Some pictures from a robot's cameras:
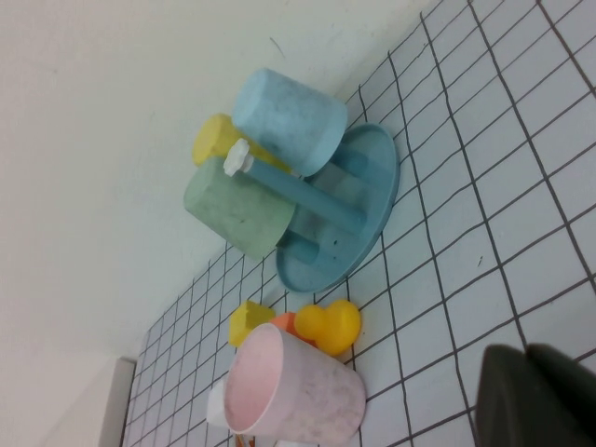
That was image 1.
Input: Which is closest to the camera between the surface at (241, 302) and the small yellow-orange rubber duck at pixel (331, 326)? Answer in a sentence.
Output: Looking at the surface at (241, 302) and the small yellow-orange rubber duck at pixel (331, 326), the camera sits closer to the small yellow-orange rubber duck at pixel (331, 326).
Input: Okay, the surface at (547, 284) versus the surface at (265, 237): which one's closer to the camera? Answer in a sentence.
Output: Between the surface at (547, 284) and the surface at (265, 237), the lens is nearest to the surface at (547, 284).
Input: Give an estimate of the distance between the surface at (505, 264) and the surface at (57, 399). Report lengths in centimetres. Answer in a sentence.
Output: A straight line from the surface at (505, 264) to the surface at (57, 399) would be 79.1 centimeters long.
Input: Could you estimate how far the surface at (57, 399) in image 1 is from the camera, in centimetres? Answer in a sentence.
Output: In camera coordinates, the surface at (57, 399) in image 1 has a depth of 89.4 centimeters.
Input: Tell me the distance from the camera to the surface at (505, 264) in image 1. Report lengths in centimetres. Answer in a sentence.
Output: The estimated depth of the surface at (505, 264) in image 1 from the camera is 32.6 centimeters.
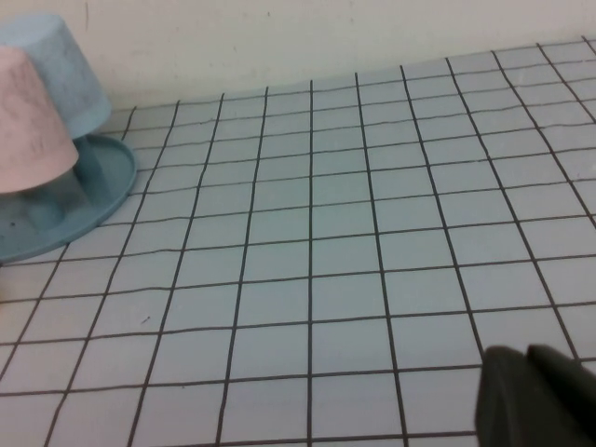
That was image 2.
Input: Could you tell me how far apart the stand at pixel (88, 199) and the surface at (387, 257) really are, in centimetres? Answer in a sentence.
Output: The Euclidean distance from the stand at pixel (88, 199) to the surface at (387, 257) measures 22.8 centimeters.
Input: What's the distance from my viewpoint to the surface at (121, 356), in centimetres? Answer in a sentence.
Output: The surface at (121, 356) has a depth from the camera of 31.6 centimeters.
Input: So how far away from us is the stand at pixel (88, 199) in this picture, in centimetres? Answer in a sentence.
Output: The photo places the stand at pixel (88, 199) at a depth of 42.5 centimeters.
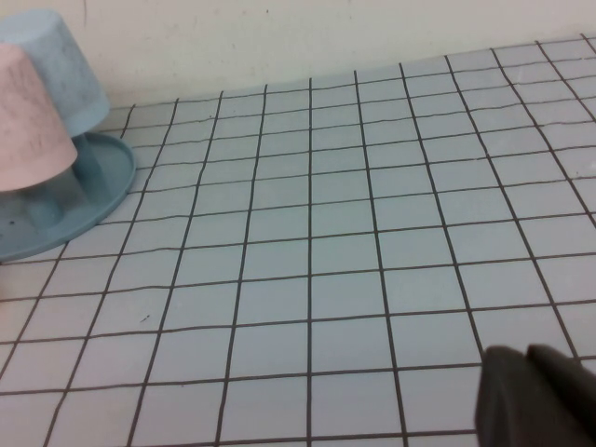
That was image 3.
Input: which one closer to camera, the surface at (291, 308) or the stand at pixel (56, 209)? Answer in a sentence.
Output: Out of the surface at (291, 308) and the stand at pixel (56, 209), closest to the camera is the surface at (291, 308).
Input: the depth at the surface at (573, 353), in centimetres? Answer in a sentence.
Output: Looking through the camera, the surface at (573, 353) is about 28.7 centimeters away.
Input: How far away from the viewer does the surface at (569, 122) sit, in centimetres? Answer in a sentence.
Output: Looking through the camera, the surface at (569, 122) is about 44.0 centimeters away.
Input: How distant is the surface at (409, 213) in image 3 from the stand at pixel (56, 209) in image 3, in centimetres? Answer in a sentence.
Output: The actual distance between the stand at pixel (56, 209) in image 3 and the surface at (409, 213) in image 3 is close to 24.8 centimeters.
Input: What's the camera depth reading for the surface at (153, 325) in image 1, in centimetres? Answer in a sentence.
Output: The depth at the surface at (153, 325) in image 1 is 78.0 centimeters.
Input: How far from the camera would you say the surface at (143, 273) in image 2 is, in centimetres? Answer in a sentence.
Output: The estimated depth of the surface at (143, 273) in image 2 from the camera is 36.5 centimeters.
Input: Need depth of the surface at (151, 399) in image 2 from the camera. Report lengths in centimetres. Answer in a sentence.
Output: The depth of the surface at (151, 399) in image 2 is 29.3 centimeters.
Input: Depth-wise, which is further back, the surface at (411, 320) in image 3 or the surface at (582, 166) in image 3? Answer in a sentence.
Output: Between the surface at (411, 320) in image 3 and the surface at (582, 166) in image 3, the object deeper in the scene is the surface at (582, 166) in image 3.
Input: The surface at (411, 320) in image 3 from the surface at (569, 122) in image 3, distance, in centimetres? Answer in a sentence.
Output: A straight line from the surface at (411, 320) in image 3 to the surface at (569, 122) in image 3 would be 23.7 centimeters long.
